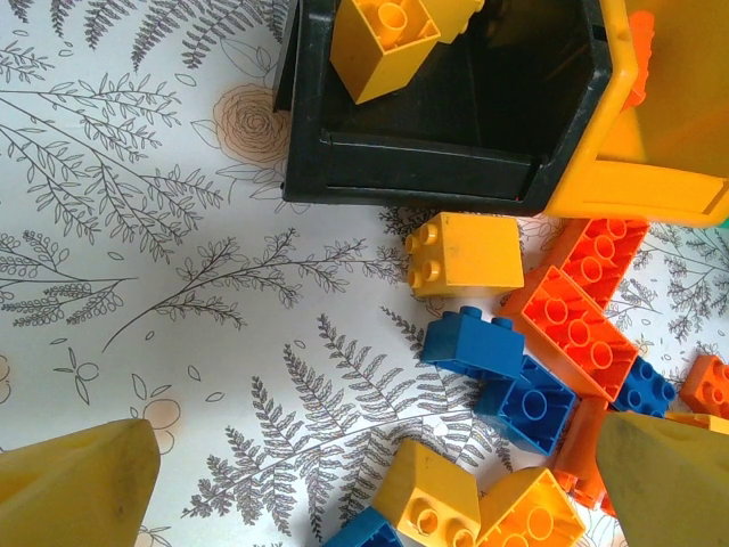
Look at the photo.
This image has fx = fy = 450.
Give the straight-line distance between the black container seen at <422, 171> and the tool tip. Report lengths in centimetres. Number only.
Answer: 11.2
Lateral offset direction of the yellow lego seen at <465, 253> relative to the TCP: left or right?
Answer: right
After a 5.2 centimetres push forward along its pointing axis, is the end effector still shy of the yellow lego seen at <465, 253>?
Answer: yes
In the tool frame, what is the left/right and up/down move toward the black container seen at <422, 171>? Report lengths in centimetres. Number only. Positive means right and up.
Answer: 1.9, 3.2
